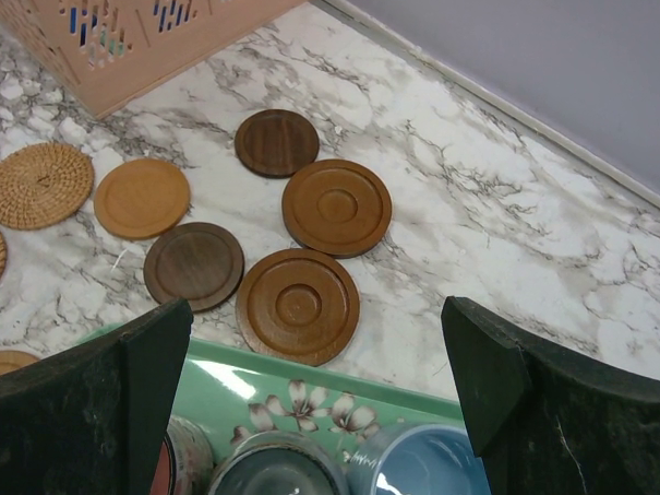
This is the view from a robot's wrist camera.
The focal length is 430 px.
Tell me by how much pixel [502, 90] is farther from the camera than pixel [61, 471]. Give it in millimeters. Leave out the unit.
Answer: 451
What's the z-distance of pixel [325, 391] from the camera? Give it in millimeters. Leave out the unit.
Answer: 356
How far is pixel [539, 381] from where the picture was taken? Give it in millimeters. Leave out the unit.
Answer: 82
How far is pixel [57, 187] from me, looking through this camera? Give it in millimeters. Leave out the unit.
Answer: 417
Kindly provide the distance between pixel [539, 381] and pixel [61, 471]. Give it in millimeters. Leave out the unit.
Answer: 91
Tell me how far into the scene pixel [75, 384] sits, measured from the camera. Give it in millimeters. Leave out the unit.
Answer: 82
